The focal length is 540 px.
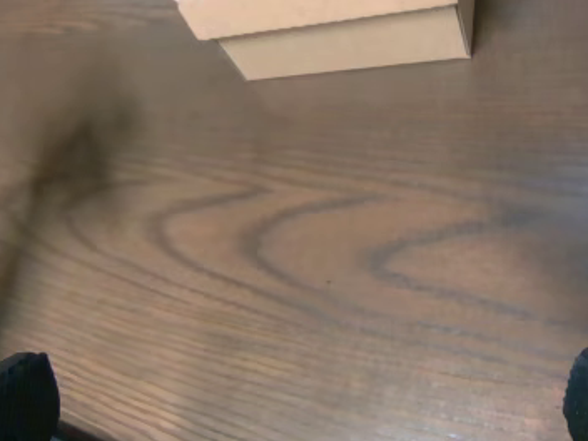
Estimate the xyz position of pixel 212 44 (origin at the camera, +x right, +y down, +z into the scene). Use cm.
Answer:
(-7.7, -16.9, 51.1)

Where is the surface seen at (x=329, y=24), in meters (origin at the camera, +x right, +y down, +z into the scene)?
(0.025, -0.139, 0.375)

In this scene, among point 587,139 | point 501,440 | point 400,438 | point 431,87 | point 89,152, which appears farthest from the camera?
point 89,152

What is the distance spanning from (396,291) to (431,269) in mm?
26

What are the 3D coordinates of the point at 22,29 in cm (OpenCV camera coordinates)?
(-34.3, -24.2, 67.6)

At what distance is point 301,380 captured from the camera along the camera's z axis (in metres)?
0.346

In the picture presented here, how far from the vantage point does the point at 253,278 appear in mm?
391

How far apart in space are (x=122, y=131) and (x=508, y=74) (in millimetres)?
345

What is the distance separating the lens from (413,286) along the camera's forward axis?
0.340 meters

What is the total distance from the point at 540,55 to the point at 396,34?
100 millimetres

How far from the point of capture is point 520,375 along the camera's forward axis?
295mm

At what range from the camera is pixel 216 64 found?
498mm

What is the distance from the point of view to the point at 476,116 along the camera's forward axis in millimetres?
366

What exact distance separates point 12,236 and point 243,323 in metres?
0.276

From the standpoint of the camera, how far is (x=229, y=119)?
1.519ft

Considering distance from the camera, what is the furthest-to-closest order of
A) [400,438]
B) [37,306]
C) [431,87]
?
[37,306] > [431,87] > [400,438]

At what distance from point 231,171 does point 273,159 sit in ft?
0.123

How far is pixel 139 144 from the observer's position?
497 mm

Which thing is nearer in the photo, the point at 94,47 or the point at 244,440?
the point at 244,440

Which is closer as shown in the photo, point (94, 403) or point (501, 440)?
point (501, 440)

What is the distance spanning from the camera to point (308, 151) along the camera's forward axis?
41.4 centimetres

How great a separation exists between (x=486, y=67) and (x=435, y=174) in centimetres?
9.0

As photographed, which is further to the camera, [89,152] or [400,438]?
[89,152]
